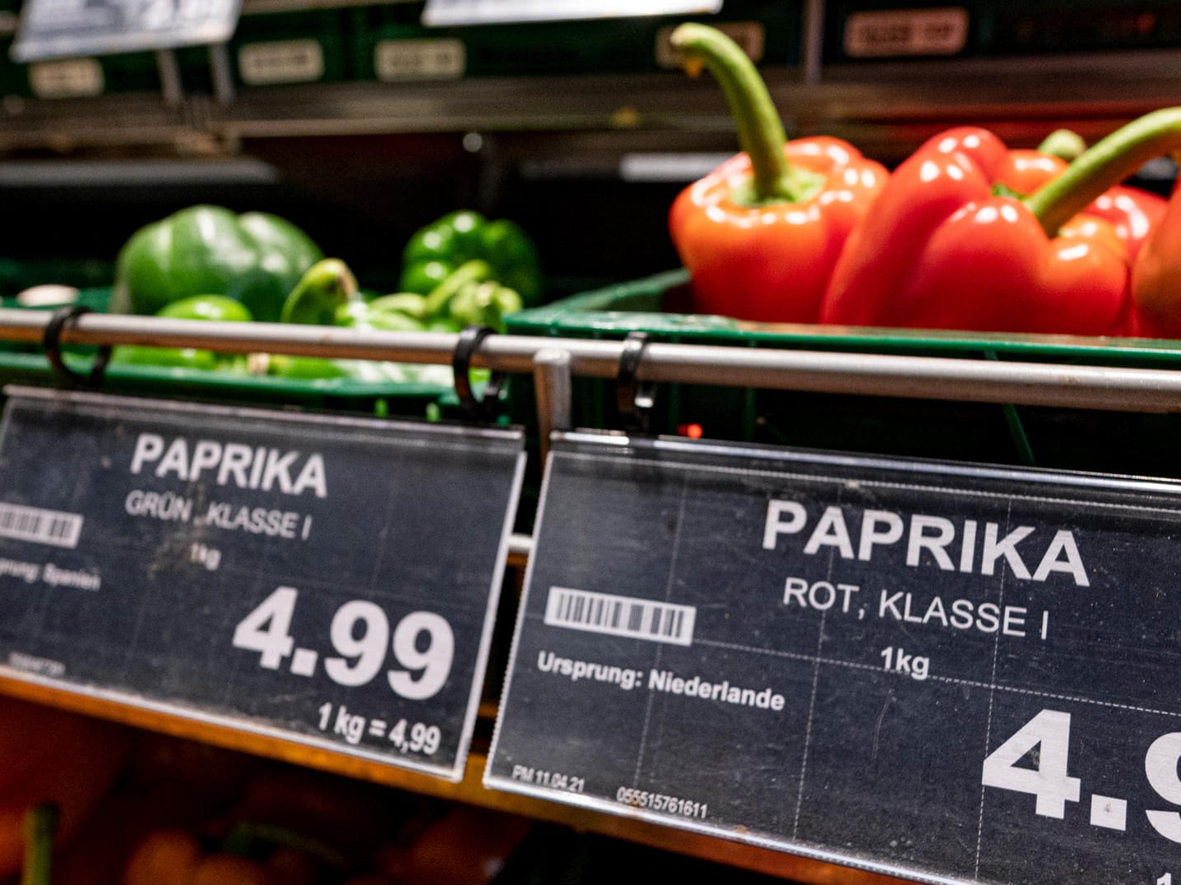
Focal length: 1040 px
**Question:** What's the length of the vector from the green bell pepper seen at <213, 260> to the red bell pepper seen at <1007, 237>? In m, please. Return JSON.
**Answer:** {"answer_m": 0.368}

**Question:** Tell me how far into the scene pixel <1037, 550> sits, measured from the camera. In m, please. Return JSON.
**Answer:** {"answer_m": 0.220}

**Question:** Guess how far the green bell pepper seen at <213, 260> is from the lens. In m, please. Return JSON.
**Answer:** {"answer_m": 0.488}

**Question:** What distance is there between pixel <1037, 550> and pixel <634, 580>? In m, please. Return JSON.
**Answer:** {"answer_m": 0.090}

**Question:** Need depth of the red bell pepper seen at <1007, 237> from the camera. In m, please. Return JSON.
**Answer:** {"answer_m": 0.302}

